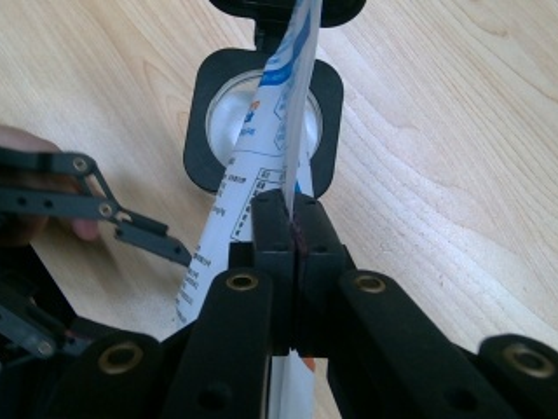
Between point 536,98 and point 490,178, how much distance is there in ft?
0.222

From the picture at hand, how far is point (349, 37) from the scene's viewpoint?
278mm

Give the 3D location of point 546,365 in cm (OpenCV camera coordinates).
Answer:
(3.9, 2.3, 5.8)

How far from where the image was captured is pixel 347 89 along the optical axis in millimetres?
274

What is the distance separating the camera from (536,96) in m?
0.281

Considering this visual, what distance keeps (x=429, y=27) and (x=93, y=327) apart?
0.293 metres

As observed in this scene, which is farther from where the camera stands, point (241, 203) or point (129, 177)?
point (129, 177)

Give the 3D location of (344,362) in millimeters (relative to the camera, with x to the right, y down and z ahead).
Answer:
(12, 29, 74)

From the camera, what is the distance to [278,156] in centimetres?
13.1

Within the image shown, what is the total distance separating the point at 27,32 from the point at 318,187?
0.825 feet

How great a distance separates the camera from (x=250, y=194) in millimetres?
133

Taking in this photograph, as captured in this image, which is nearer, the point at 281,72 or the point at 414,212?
the point at 281,72

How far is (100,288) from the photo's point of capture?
0.825ft

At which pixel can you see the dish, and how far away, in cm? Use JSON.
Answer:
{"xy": [201, 131], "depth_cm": 18.2}

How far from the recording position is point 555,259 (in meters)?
0.271

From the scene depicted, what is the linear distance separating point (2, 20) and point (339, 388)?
338 millimetres

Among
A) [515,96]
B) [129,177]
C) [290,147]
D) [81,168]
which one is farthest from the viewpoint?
[515,96]

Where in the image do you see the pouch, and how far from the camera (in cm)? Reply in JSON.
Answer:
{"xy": [267, 147], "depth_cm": 13.5}

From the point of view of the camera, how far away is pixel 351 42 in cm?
27.7
